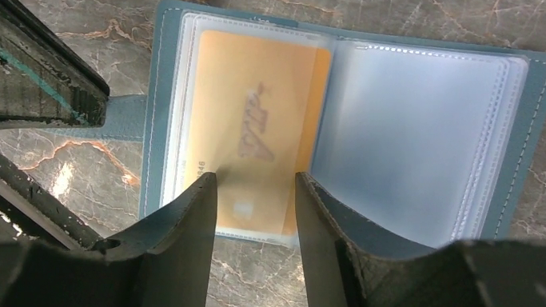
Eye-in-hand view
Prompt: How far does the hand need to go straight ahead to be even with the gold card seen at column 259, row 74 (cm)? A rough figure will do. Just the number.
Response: 3

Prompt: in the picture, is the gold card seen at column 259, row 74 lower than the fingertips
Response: no

